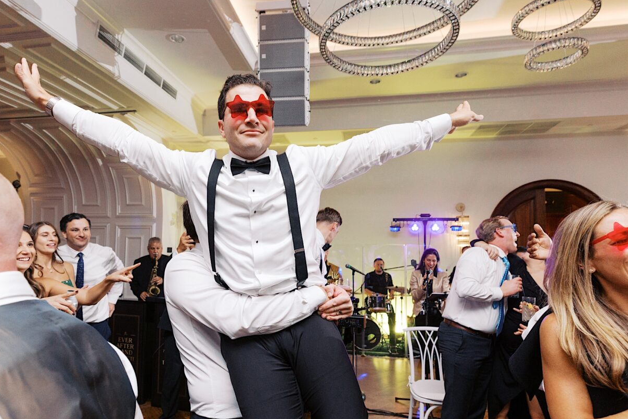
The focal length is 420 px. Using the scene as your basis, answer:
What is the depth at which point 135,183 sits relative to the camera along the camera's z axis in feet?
20.4

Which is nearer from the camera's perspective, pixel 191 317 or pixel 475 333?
pixel 191 317

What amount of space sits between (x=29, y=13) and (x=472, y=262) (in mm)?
3862

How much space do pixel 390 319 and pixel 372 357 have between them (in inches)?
26.7

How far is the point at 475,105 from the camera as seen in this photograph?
699cm

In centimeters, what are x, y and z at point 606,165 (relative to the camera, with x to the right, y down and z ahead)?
(512, -76, 777)

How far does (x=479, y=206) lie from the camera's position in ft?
26.3

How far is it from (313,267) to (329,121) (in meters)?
5.88

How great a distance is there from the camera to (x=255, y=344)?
137cm

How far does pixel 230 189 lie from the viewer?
1.45 metres

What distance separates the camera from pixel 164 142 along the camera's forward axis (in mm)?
6840

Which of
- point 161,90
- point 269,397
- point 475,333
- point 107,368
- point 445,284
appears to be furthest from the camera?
point 445,284

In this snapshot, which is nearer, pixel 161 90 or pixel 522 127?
pixel 161 90

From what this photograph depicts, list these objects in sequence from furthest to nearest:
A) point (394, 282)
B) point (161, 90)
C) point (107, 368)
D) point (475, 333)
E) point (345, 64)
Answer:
1. point (394, 282)
2. point (161, 90)
3. point (345, 64)
4. point (475, 333)
5. point (107, 368)

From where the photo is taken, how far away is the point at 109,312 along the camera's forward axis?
351 centimetres

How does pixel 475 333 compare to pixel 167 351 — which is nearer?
pixel 475 333

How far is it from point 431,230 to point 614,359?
709 cm

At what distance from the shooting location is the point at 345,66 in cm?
470

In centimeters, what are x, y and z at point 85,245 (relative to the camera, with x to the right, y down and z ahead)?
(-211, 33, 374)

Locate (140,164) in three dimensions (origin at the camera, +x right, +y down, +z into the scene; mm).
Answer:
(-654, -166, 1548)

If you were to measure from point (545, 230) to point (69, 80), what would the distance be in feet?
26.9

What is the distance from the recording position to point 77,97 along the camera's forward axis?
4821 millimetres

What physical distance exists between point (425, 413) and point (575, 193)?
6.18 metres
